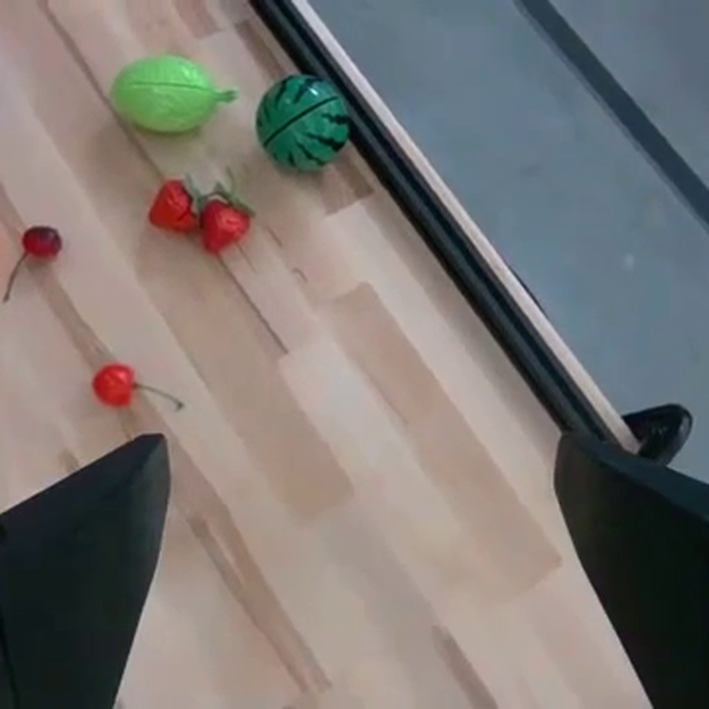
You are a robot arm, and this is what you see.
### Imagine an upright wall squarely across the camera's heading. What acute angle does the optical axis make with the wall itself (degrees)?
20 degrees.

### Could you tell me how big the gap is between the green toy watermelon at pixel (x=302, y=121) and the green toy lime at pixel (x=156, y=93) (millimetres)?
23 mm.

